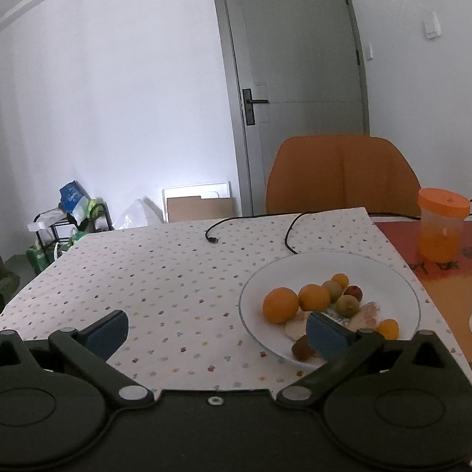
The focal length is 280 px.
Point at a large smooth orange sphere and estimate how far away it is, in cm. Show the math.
Location: (280, 305)
Edges: (280, 287), (280, 324)
Size in pixels = 324 - 287 = 37 px
True size ≈ 4.1 cm
Depth = focal length · true size / size in pixels = 280 · 4.1 / 37 = 31.0 cm
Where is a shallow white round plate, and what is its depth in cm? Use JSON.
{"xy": [390, 270], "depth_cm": 30.5}
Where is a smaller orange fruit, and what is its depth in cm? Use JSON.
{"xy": [313, 297], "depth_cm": 29.4}
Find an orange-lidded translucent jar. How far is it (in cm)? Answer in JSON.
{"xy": [440, 229], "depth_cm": 33.6}
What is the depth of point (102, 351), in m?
0.099
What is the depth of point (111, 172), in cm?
184.7
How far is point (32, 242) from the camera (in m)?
2.211
